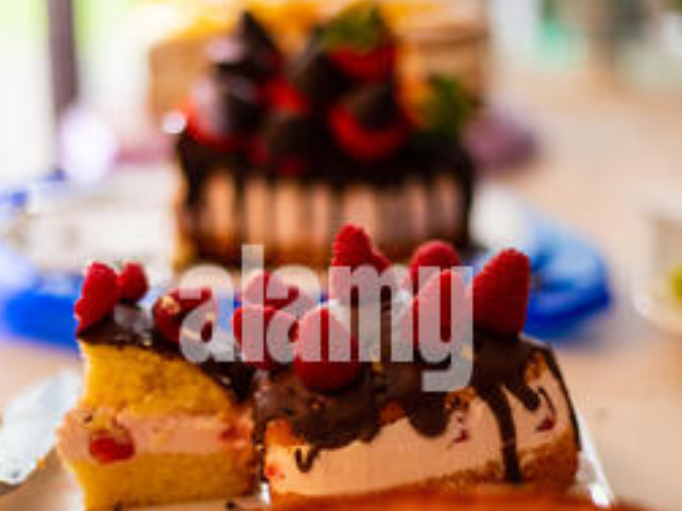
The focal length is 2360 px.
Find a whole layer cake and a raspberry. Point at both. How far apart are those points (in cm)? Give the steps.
Whole layer cake: pixel (292, 23), depth ≈ 137.3 cm
Raspberry: pixel (324, 346), depth ≈ 70.3 cm
Difference across the image ≈ 19.1 cm
Depth difference = 137.3 - 70.3 = 67.0 cm
Straight-line distance = sqrt(difference across the image^2 + depth difference^2) = sqrt(19.1^2 + 67.0^2) = 69.7 cm
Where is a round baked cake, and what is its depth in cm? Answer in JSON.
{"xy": [319, 145], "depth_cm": 108.7}
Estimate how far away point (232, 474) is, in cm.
76.6
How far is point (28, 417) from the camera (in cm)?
80.7
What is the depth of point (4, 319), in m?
0.967
